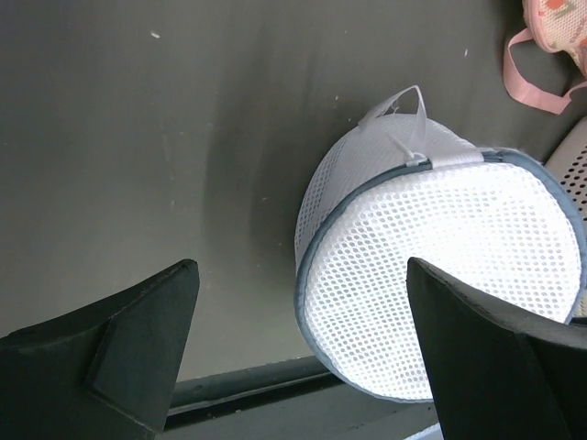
Robot, is the patterned pink-trim bag at (557, 22) under 0.1 m from your finger tips?

No.

Please report the distance between the fingertips and the laundry bag at (402, 190). (Unit: metres) Number only.

0.06

